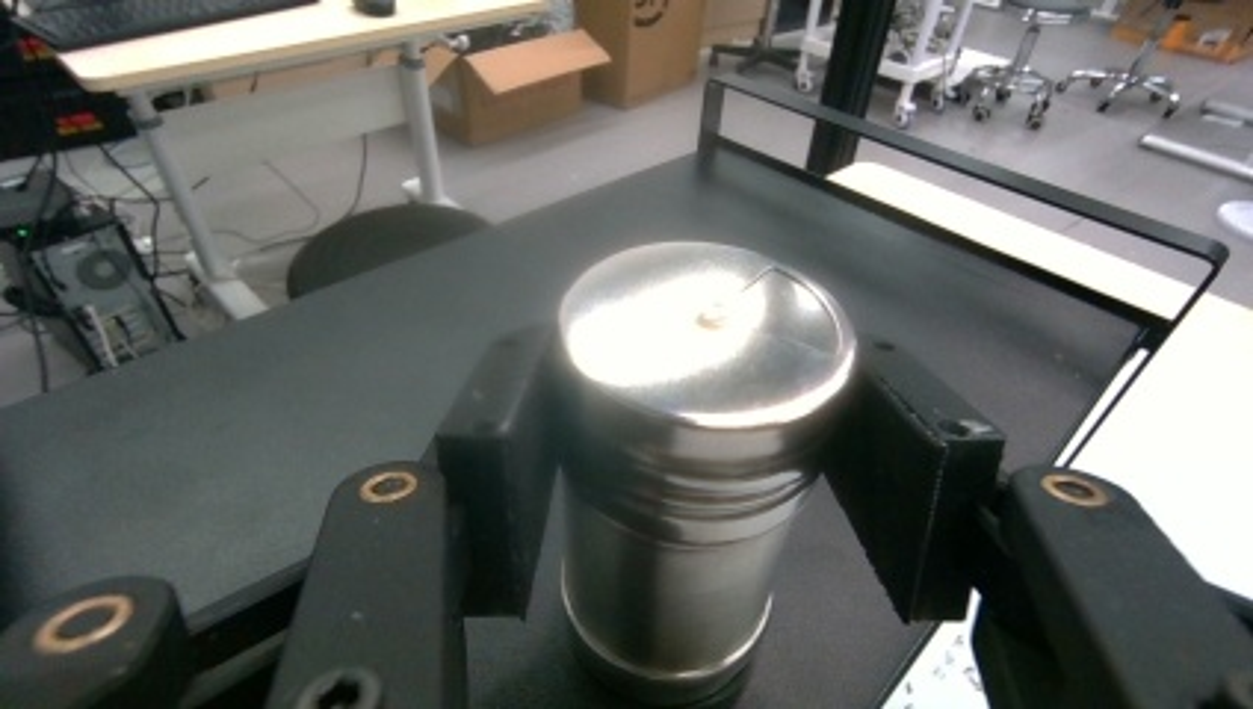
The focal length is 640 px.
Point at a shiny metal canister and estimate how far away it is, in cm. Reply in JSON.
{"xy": [695, 456], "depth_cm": 6.5}
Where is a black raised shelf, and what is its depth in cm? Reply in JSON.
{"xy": [223, 429], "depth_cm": 17.0}
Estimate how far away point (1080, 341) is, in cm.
21.6
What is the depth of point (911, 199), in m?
0.642
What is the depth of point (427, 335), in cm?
20.3
